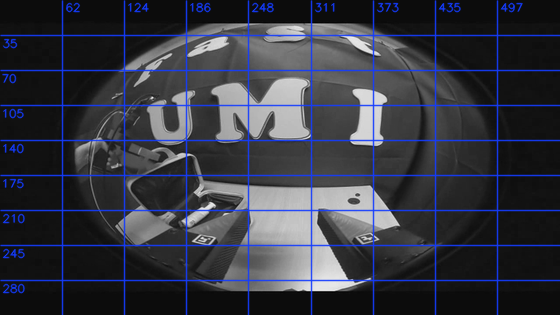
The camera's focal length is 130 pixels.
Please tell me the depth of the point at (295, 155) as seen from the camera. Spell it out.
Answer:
fifty-four centimetres
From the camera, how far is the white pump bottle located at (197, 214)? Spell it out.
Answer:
forty centimetres
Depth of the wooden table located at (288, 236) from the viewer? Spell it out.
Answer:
thirty-nine centimetres
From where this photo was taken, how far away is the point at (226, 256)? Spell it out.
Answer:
seven centimetres
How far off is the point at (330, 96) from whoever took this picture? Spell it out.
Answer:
thirty-nine centimetres
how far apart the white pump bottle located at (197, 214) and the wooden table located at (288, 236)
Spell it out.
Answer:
thirty-five centimetres
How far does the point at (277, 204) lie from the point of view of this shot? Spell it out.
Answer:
fifty-six centimetres
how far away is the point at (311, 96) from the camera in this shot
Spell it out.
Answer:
forty centimetres
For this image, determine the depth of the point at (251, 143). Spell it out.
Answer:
fifty-two centimetres
